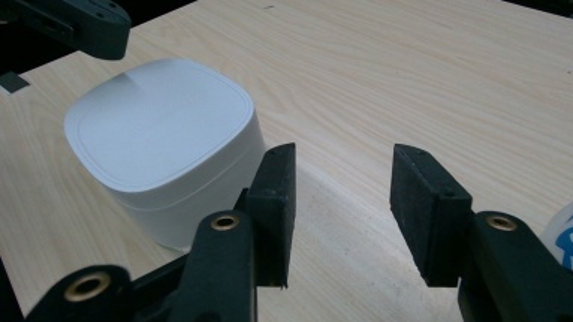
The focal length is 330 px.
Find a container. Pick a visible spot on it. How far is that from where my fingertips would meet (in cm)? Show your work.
Where the fingertips would meet: pixel (342, 168), depth ≈ 11.2 cm
Container: pixel (168, 156), depth ≈ 13.1 cm
Forward = object depth − fingertip depth = 13.1 − 11.2 = 1.9 cm
Right of the fingertips ≈ -6.9 cm
Down from the fingertips ≈ -0.4 cm
Straight-line distance = √(forward² + right² + down²) = √(1.9² + (-6.9)² + (-0.4)²) = 7.2 cm
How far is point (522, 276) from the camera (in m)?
0.054
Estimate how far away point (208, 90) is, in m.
0.159
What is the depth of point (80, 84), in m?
0.368
